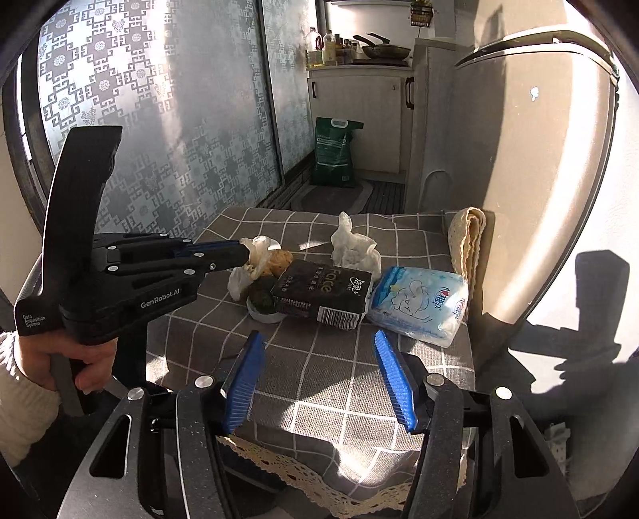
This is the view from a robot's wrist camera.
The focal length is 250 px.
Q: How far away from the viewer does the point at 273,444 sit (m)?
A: 0.158
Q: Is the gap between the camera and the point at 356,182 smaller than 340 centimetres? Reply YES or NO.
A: YES
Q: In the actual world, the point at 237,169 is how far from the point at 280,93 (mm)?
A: 544
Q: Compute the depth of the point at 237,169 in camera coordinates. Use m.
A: 0.822
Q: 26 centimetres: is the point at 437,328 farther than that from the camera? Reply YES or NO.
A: NO
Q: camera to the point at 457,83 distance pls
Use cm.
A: 27.3
